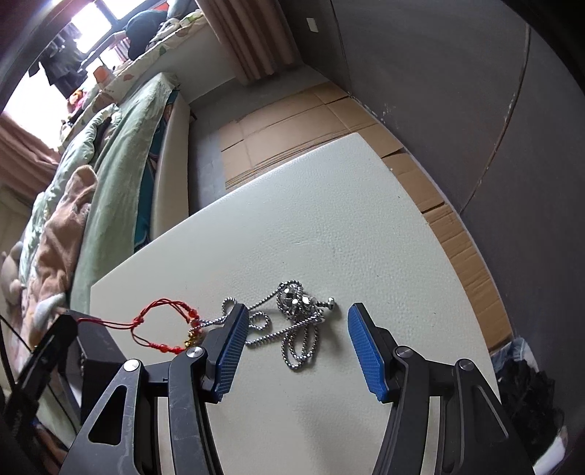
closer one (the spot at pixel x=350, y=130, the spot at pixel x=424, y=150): the spot at pixel x=424, y=150
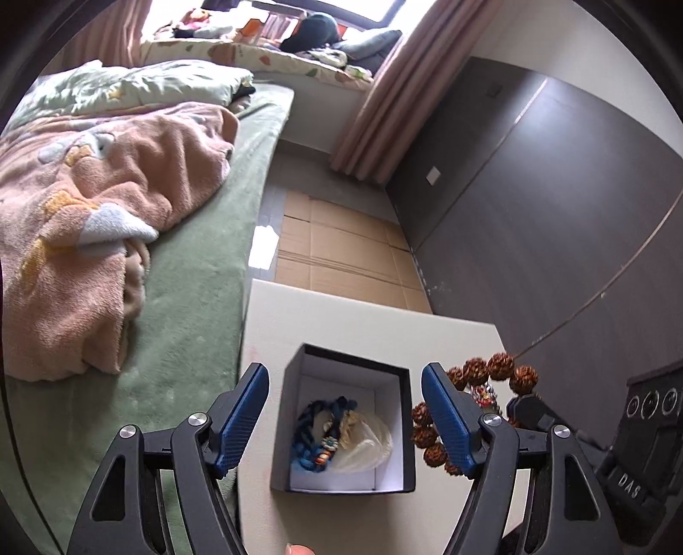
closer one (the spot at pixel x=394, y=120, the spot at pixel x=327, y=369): the spot at pixel x=327, y=369
